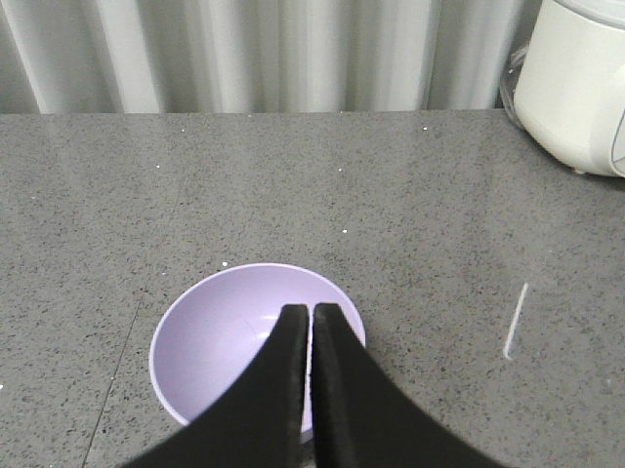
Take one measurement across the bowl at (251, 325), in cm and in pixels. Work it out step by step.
True size ≈ 13.1 cm
Edge pixels: (149, 372), (337, 287)
Size in pixels = √((337 - 149)² + (372 - 287)²) = 206 px
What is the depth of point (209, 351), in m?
0.341
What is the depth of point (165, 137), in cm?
62.0
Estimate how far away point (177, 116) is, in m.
0.666
